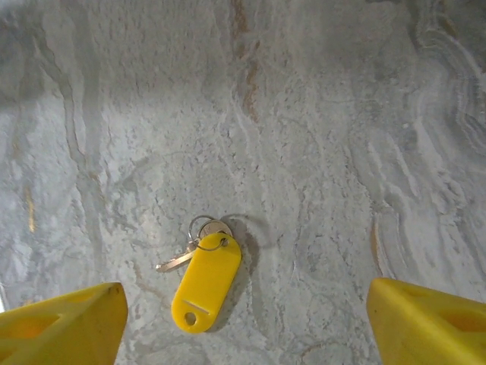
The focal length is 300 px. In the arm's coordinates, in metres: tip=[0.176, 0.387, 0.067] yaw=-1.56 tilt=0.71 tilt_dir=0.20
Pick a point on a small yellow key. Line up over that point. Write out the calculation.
Small yellow key: pixel (208, 277)
Going straight down, the gripper lands at: (263, 283)
Offset right in the image ≈ -0.025 m
Offset up in the image ≈ 0.003 m
Image right, in the arm's axes = (cos(yaw), sin(yaw)) = (cos(-1.56), sin(-1.56)) = (0.011, -1.000)
Image up, in the arm's axes = (-sin(yaw), cos(yaw)) = (1.000, 0.011)
Move = offset right · image right + offset up · image up = -0.025 · (0.011, -1.000) + 0.003 · (1.000, 0.011) = (0.003, 0.025) m
New position = tip + move = (0.176, 0.387) + (0.003, 0.025) = (0.179, 0.412) m
Distance to move = √(0.003² + 0.025²) = 0.025 m
Lined up to begin with (within 0.02 m)? 0.025 ≥ 0.02, so no
